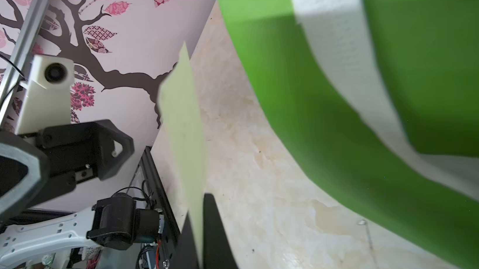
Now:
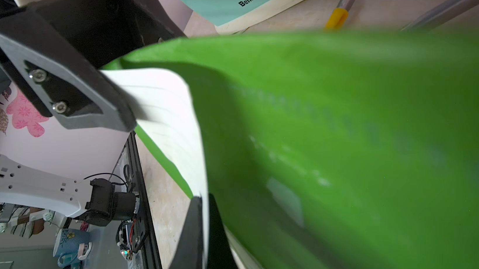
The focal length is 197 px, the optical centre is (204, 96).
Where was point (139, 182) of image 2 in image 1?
[161, 198]
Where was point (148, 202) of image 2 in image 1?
[174, 218]
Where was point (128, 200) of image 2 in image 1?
[152, 218]
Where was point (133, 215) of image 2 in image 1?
[157, 235]
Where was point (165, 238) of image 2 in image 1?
hidden
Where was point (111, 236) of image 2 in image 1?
[129, 268]
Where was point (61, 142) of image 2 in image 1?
hidden
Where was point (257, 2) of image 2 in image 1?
out of view
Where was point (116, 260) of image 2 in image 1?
out of view
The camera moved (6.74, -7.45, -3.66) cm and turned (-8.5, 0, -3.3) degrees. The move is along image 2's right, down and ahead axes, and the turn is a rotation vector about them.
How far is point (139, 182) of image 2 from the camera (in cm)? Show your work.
Same point in image 1: (161, 198)
Lens distortion: small, but non-square pixels can throw off triangulation
Depth ~ 59.0 cm
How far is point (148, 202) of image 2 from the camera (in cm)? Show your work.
Same point in image 1: (174, 218)
Lens distortion: small, but non-square pixels can throw off triangulation
Depth ~ 52.5 cm
